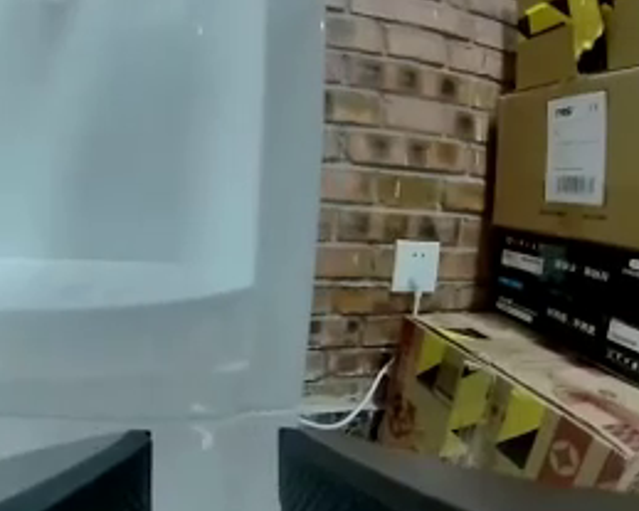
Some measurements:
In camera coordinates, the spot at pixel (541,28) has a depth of 546 mm.
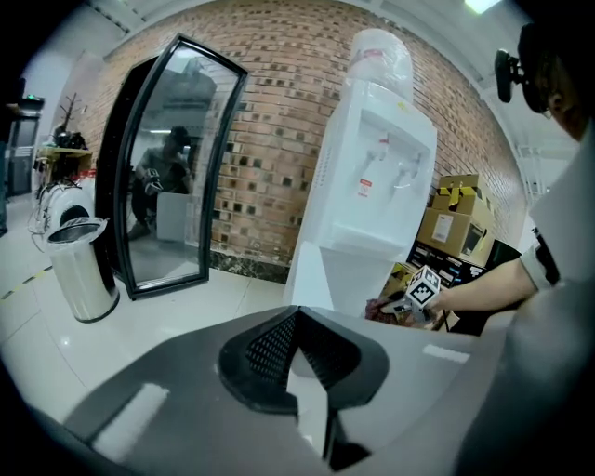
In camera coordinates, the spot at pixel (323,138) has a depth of 474 mm.
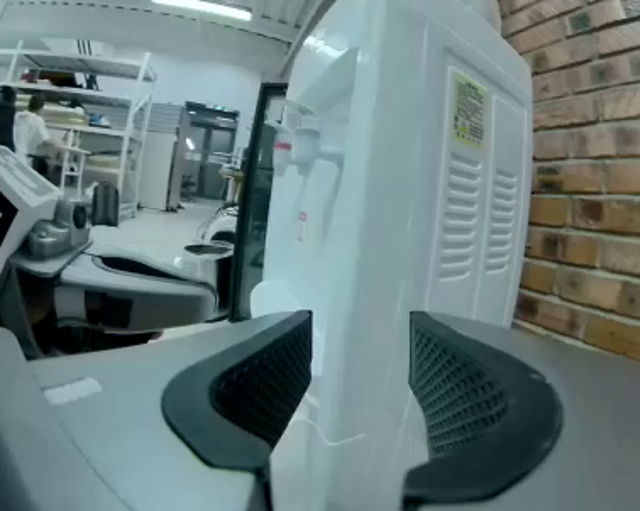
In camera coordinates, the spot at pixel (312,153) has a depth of 236 mm.
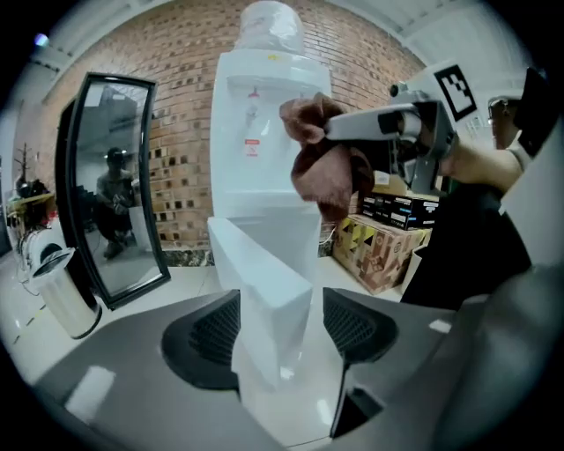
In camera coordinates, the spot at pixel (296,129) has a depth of 109 mm.
